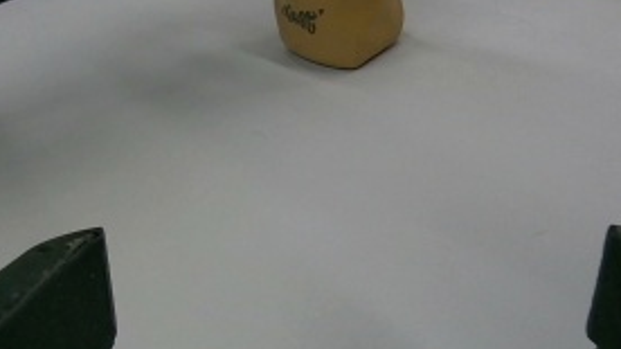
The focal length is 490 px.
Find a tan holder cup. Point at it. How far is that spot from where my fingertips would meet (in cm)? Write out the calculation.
Where the fingertips would meet: at (343, 239), depth ≈ 11.2 cm
Tan holder cup: at (338, 3), depth ≈ 28.0 cm
Forward = object depth - fingertip depth = 28.0 - 11.2 = 16.8 cm
Right of the fingertips ≈ 1.0 cm
Down from the fingertips ≈ -12.6 cm
Distance = √(forward² + right² + down²) = √(16.8² + 1.0² + (-12.6)²) = 21.0 cm
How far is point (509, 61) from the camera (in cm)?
28.8
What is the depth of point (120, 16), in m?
0.443
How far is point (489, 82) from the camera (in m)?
0.276
